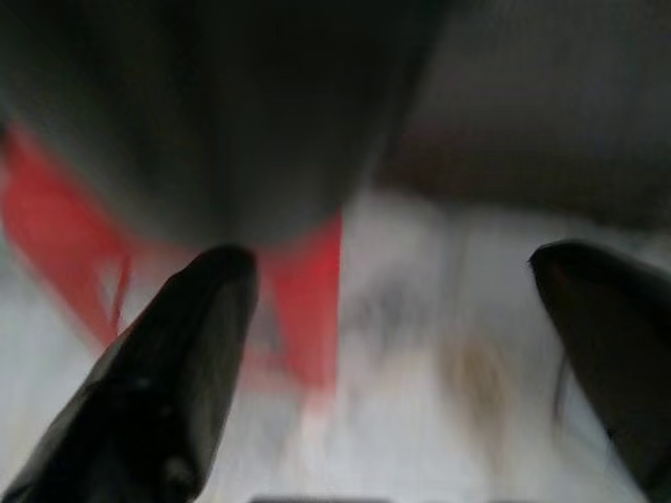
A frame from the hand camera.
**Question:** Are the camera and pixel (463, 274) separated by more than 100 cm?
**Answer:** no

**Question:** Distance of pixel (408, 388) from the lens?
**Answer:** 69.1 cm

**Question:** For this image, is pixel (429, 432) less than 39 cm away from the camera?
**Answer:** no

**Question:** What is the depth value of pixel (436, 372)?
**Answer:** 70.8 cm

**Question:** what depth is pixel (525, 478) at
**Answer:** 64.3 cm

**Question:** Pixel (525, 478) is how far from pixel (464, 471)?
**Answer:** 9.4 cm

